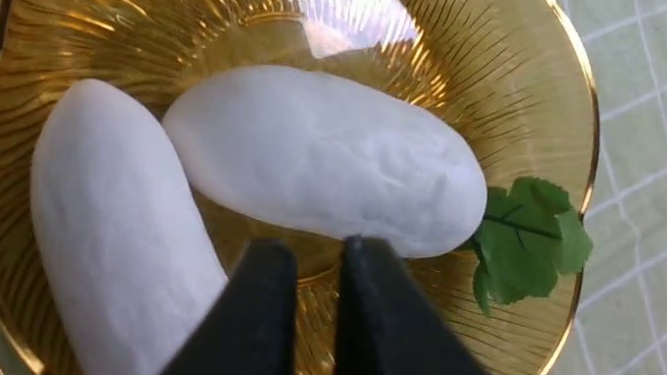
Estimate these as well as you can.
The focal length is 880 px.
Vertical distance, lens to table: 28.8 centimetres.
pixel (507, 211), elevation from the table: 3.3 centimetres.
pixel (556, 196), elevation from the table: 4.1 centimetres.
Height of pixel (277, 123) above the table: 4.6 centimetres.
